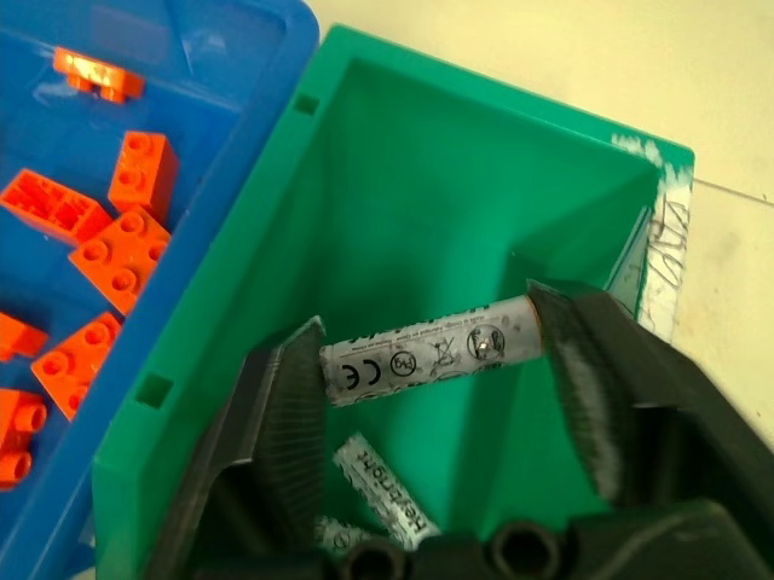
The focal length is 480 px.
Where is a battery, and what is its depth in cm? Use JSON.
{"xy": [426, 342], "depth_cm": 10.1}
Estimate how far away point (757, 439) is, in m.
0.062
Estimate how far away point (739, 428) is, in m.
0.062
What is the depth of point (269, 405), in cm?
6.9
